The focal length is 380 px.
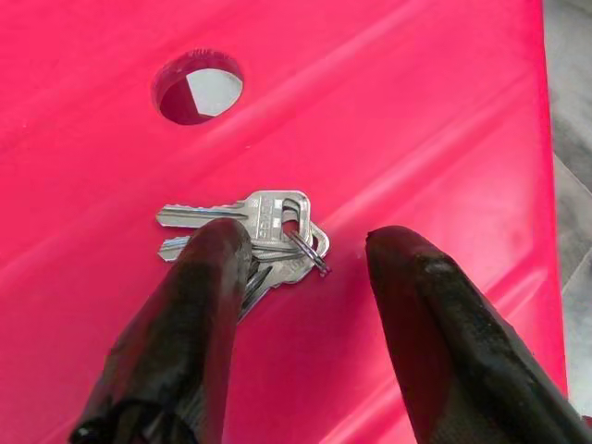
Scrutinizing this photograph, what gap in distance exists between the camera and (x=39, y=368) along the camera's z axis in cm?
10.2

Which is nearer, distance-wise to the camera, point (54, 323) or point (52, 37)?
point (54, 323)

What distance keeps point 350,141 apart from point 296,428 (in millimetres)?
85

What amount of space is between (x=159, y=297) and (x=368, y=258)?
5.3 cm

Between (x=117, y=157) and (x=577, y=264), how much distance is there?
68.7 centimetres

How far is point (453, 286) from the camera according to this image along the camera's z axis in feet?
0.211

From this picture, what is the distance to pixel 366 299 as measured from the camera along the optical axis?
0.359 feet

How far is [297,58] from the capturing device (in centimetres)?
12.4

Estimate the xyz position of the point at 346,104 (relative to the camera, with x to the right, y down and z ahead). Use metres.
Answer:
(0.017, -0.036, 0.122)

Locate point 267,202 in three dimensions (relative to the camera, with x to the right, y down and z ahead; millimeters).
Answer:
(-8, -4, 114)

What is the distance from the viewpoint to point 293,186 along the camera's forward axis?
4.68 inches

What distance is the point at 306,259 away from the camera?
0.110m

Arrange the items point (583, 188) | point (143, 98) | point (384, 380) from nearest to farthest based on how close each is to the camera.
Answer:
point (384, 380)
point (143, 98)
point (583, 188)

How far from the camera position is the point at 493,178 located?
122 mm

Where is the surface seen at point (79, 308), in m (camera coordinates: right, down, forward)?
(-0.061, 0.027, 0.107)

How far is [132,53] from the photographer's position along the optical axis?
0.424 ft

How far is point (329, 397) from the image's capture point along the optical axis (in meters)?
0.099

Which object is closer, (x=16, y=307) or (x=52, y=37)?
(x=16, y=307)

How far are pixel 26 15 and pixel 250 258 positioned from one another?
11.6 cm

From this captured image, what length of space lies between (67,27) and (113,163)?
0.053 meters

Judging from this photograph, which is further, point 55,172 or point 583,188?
point 583,188

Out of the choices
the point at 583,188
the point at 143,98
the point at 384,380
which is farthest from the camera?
the point at 583,188

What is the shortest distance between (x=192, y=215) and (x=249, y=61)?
2.17 inches
